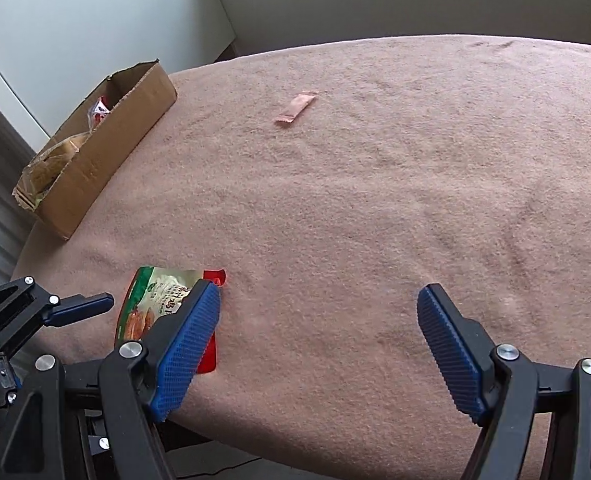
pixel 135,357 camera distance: 2.9 inches.
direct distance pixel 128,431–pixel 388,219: 7.2 inches.
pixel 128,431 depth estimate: 2.0 inches.
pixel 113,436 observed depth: 1.9 inches.
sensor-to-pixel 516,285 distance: 5.8 inches.
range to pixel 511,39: 9.9 inches.
